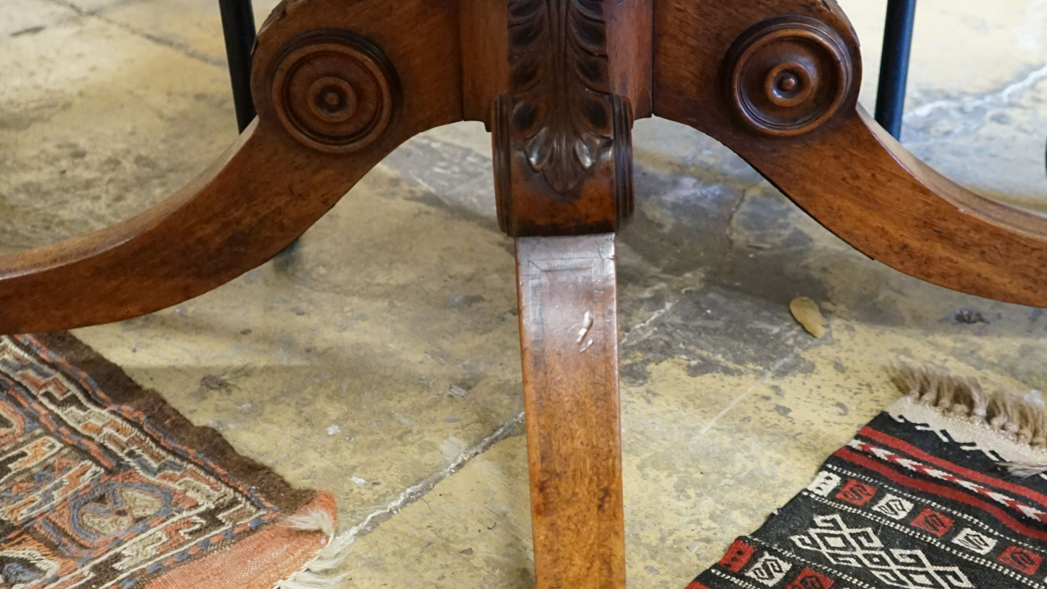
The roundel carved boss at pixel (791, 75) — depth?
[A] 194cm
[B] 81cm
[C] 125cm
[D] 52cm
[C]
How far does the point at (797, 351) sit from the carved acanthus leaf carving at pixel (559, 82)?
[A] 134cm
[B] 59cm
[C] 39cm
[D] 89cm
[C]
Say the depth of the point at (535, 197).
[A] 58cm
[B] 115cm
[B]
